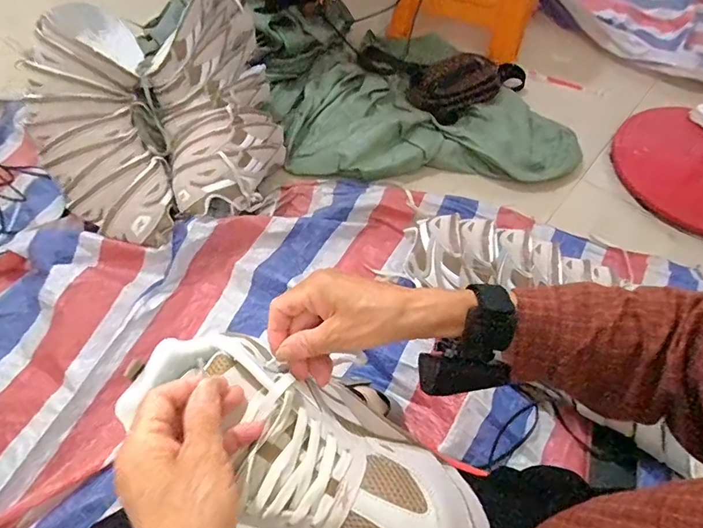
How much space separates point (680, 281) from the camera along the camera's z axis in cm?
84.1

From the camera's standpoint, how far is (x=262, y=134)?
0.934 metres

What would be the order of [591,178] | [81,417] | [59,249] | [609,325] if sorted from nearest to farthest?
[609,325] < [81,417] < [59,249] < [591,178]

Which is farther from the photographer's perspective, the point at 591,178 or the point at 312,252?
the point at 591,178

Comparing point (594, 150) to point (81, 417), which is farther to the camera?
point (594, 150)

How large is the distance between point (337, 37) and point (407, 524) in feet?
3.387

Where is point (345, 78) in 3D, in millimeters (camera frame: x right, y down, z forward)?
(-14, -441, 1074)

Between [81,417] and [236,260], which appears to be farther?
[236,260]

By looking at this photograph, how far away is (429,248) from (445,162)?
0.342 meters

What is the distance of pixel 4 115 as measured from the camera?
103.4cm

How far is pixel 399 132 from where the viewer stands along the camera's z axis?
990 millimetres

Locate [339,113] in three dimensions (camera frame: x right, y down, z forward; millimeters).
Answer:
(-26, -335, 1008)

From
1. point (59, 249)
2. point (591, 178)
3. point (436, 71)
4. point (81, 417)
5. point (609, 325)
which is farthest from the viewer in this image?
point (436, 71)

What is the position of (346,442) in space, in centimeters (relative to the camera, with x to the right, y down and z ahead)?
(-0.4, 13.3, 33.9)

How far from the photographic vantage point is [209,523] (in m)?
0.220

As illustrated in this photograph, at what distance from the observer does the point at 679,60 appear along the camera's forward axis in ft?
3.666

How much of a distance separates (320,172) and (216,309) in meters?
0.361

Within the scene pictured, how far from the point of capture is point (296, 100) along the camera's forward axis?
42.67 inches

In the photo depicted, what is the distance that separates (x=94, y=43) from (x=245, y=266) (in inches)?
22.74

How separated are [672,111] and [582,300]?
96.4 centimetres

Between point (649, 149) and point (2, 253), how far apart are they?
1365mm

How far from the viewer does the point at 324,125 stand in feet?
3.296

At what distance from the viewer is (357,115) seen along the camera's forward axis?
1.004 m
